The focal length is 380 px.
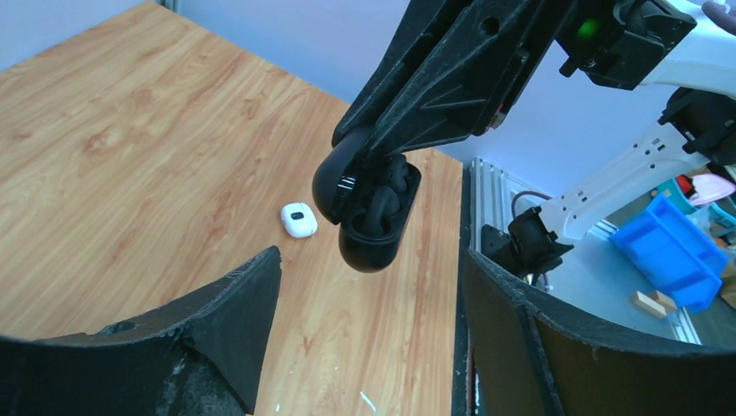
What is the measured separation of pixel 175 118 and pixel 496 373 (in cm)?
59.9

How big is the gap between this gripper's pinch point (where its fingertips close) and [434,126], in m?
0.080

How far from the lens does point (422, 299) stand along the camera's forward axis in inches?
22.20

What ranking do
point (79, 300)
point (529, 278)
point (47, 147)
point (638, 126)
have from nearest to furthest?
1. point (79, 300)
2. point (47, 147)
3. point (529, 278)
4. point (638, 126)

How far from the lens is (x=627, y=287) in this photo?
0.823m

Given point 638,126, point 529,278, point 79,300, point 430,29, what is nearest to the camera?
point 430,29

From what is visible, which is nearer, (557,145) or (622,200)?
(622,200)

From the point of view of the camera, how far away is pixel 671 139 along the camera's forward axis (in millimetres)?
436

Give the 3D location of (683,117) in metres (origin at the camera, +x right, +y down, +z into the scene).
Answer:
(0.356, -0.109, 0.428)

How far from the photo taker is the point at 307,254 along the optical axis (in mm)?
524

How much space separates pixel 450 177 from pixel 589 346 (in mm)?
740

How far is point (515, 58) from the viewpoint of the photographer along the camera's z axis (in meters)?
0.181

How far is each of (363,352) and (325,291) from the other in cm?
9.2

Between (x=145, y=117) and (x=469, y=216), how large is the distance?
57.8 centimetres

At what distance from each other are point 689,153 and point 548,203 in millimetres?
179

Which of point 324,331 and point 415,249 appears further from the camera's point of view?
point 415,249

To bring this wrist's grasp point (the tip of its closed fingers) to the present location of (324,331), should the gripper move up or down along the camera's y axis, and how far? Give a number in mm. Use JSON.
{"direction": "down", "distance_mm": 132}

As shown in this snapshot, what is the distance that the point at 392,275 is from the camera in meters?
0.567

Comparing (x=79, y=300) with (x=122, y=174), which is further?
(x=122, y=174)

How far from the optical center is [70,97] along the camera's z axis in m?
0.508

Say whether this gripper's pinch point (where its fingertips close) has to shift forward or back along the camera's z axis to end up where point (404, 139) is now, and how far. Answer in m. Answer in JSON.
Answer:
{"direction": "forward", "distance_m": 0.027}

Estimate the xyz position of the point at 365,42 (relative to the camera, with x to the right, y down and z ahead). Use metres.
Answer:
(-0.018, -0.332, 0.735)

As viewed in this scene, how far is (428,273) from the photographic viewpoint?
0.599m

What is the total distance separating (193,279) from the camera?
0.436m

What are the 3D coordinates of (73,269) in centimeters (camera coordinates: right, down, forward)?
(-31.6, 6.0, 38.9)

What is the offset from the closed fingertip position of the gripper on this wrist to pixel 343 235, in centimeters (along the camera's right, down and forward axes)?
(-1.0, -0.9, -1.0)

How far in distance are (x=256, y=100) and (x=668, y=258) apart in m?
0.932
